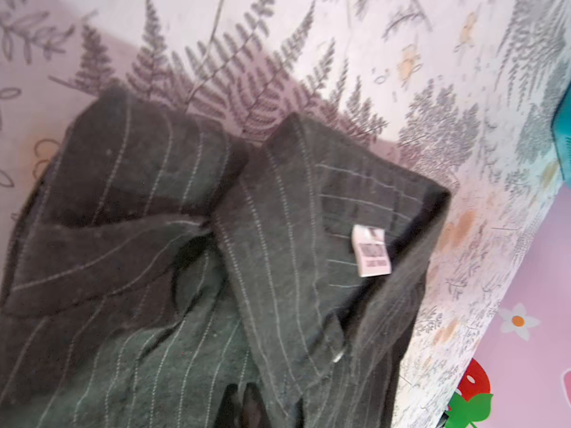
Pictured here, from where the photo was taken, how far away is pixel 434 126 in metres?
0.22

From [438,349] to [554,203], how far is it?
1.209ft

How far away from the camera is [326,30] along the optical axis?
130mm

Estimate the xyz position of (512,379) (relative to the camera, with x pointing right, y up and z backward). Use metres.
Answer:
(0.411, -0.287, -0.640)

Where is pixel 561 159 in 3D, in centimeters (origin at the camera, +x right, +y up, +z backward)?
(35.9, 6.7, -47.0)

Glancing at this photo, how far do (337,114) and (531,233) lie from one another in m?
0.56

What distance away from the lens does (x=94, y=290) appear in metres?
0.08

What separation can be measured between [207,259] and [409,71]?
146mm

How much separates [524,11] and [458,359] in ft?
1.61

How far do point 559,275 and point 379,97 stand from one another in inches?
24.74

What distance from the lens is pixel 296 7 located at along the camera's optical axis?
117 millimetres

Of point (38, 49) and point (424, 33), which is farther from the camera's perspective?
point (424, 33)

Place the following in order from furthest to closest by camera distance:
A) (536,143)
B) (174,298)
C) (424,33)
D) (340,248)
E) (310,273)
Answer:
(536,143)
(424,33)
(340,248)
(310,273)
(174,298)

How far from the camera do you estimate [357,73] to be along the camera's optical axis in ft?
0.50

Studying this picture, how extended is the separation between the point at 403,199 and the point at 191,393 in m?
0.14

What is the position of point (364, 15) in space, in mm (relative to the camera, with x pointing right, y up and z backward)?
(32, 80, -142)

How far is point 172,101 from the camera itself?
0.10 metres

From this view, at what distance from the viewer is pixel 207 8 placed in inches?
3.75

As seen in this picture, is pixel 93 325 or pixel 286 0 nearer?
pixel 93 325

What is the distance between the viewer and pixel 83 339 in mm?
79

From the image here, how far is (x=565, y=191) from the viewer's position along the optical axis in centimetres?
61.8

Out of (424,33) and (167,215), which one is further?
(424,33)

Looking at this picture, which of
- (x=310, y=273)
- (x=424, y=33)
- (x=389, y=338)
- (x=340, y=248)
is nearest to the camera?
(x=310, y=273)
